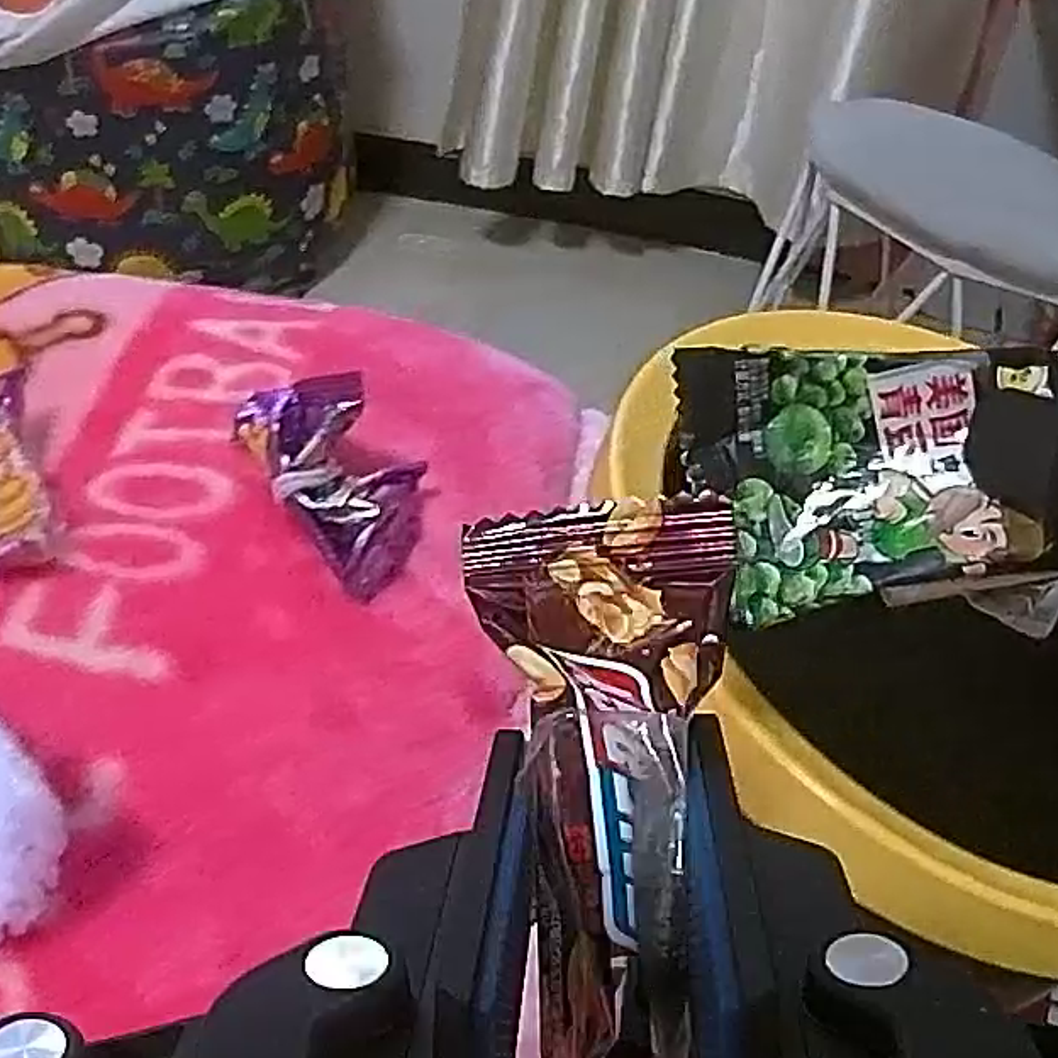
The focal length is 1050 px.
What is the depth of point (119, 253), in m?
1.132
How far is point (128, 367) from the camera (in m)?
0.343
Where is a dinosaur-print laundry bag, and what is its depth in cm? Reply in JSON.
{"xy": [183, 146], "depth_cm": 104.6}
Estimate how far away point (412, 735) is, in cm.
26.1
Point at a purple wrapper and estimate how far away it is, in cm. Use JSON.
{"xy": [361, 521], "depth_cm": 29.8}
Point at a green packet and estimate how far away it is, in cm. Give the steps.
Position in the image: (833, 453)
Edge pixels: (861, 596), (863, 355)
Size in pixels = √((863 − 861)² + (596 − 355)²) = 241 px
Actual size ≈ 4.3 cm
Distance from the camera = focal length × actual size / size in pixels = 1050 × 4.3 / 241 = 18.7 cm
